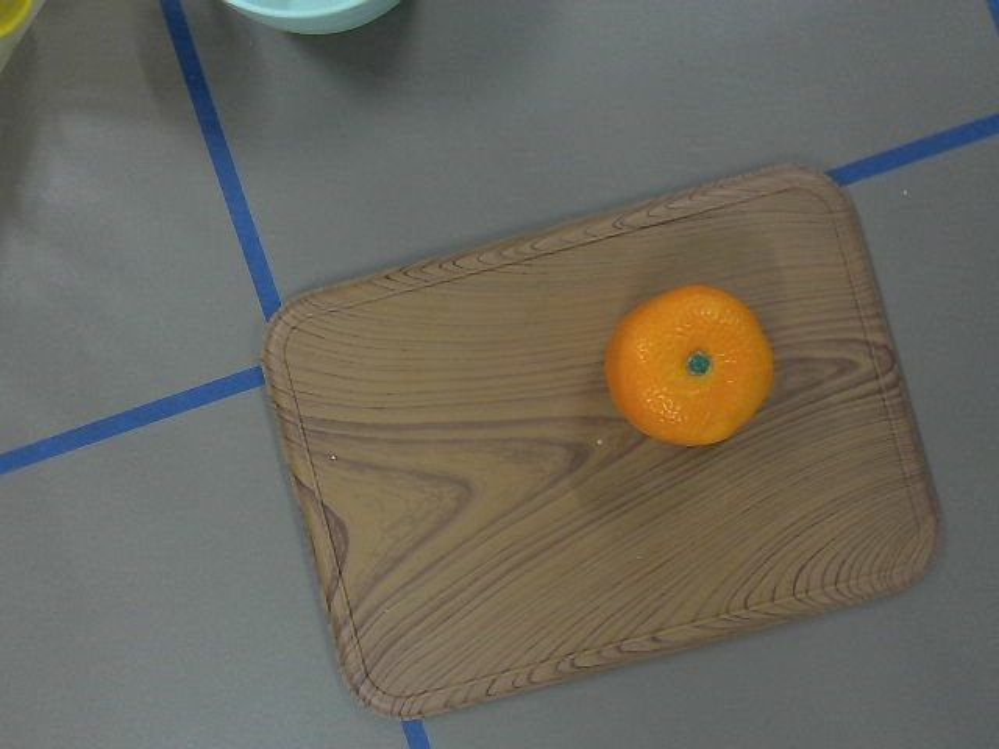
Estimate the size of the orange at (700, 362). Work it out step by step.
True span: about 6.9 cm
Edges: (615, 405), (762, 331)
Span in the image = sqrt((762 - 615)^2 + (405 - 331)^2) = 165 px
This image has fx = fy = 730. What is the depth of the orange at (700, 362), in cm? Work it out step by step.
Distance = focal length * true span / span in the image = 730 * 6.9 / 165 = 30.5 cm
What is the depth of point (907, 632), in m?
0.356
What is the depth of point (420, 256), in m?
0.366
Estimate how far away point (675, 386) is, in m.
0.299
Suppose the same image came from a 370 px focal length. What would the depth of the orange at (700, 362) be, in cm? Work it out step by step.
Distance = focal length * true span / span in the image = 370 * 6.9 / 165 = 15.5 cm
